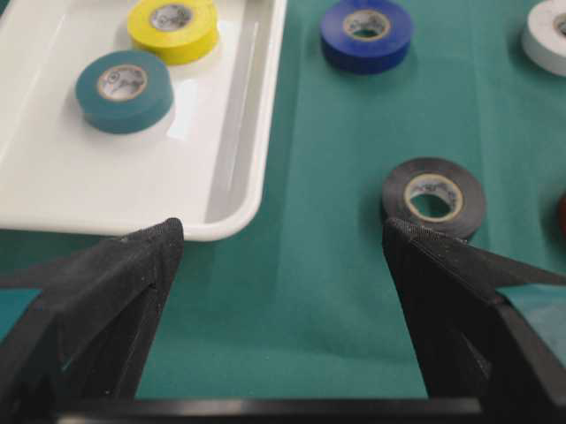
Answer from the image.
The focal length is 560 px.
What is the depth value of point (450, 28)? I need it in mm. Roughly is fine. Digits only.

479

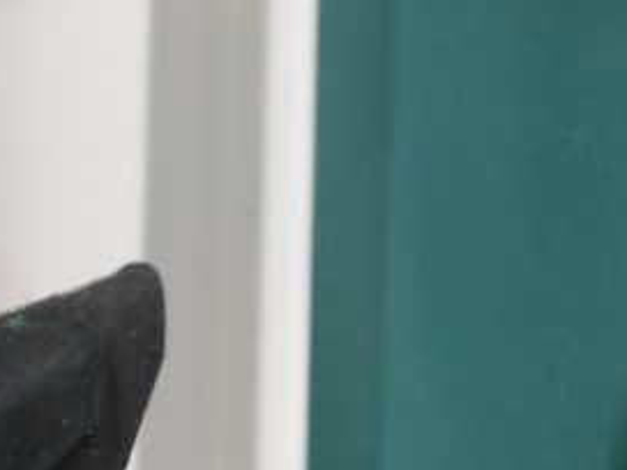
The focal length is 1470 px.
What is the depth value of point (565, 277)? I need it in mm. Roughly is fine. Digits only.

320

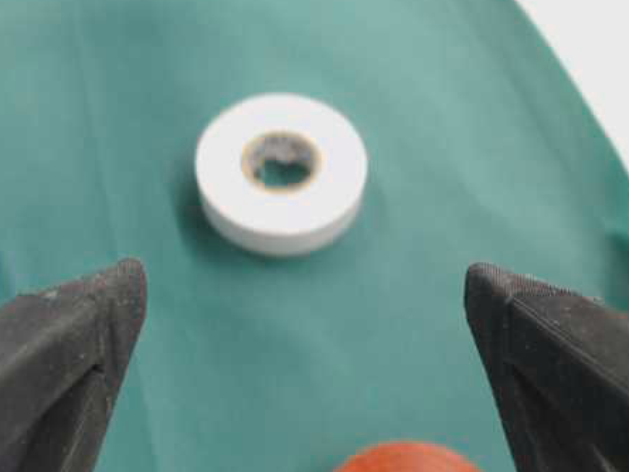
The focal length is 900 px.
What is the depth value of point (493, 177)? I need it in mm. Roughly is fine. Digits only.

431

